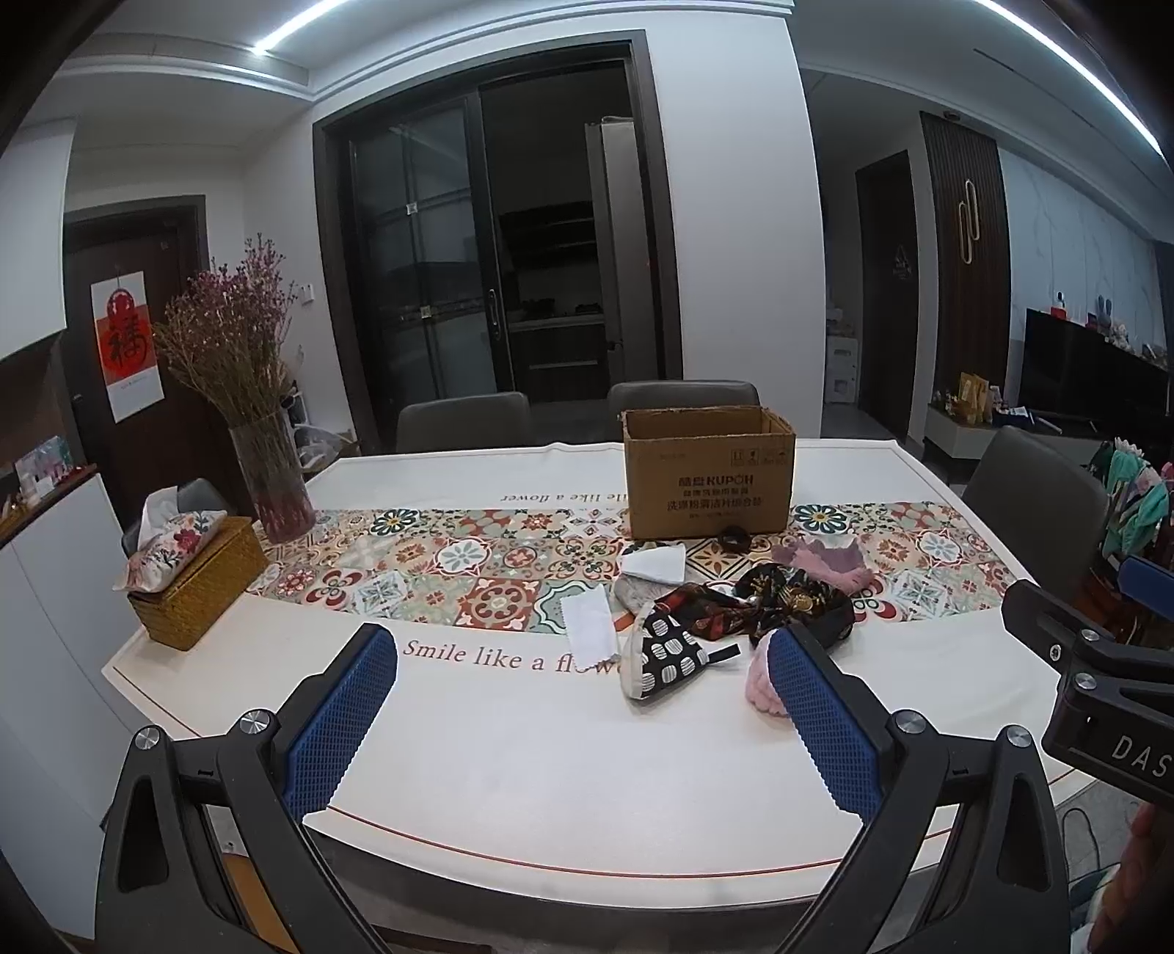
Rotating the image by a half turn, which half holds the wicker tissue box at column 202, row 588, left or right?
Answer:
right
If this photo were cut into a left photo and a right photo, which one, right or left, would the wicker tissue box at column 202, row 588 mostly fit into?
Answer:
left
